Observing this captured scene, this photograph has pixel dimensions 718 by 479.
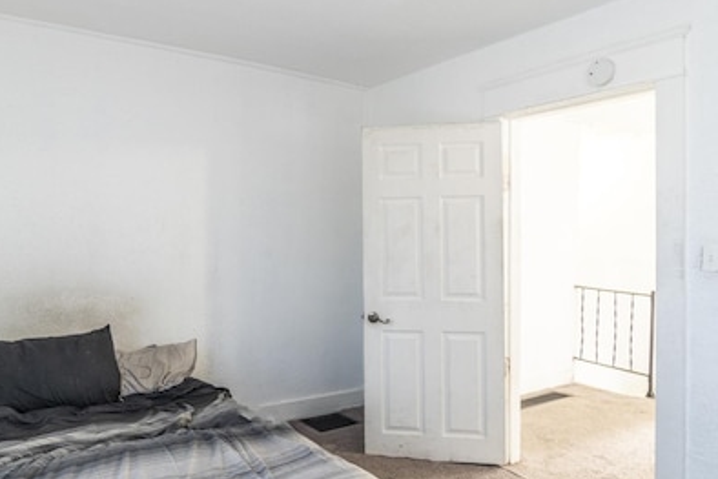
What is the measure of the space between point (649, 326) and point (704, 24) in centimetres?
304

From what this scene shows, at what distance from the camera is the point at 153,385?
8.24 feet

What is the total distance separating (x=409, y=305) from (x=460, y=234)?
0.54 m

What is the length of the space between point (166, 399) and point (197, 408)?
0.25 meters

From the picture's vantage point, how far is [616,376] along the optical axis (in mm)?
4621

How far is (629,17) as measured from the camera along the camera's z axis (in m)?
2.51

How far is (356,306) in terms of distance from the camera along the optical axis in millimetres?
4114

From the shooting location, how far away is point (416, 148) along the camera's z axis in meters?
3.22

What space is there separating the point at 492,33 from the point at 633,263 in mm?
2932

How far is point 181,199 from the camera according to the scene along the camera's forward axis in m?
3.26

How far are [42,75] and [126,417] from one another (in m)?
1.97

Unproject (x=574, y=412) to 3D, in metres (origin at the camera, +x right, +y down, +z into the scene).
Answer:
(1.66, 1.34, 4.01)

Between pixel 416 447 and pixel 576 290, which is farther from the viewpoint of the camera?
pixel 576 290

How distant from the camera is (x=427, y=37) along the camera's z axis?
306cm

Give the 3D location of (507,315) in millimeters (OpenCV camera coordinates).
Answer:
(891, 466, 3140)

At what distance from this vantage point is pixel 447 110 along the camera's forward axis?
3.48 meters

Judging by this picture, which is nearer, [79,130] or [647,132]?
[79,130]

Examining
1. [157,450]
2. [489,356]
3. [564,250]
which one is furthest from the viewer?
[564,250]

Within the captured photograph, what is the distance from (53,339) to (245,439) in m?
1.18

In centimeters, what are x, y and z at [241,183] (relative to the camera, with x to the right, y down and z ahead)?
(-81, -39, 352)

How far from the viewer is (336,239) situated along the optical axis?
398cm

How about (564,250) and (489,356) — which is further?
(564,250)

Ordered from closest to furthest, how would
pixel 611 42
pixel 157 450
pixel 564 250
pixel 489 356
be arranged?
pixel 157 450 → pixel 611 42 → pixel 489 356 → pixel 564 250
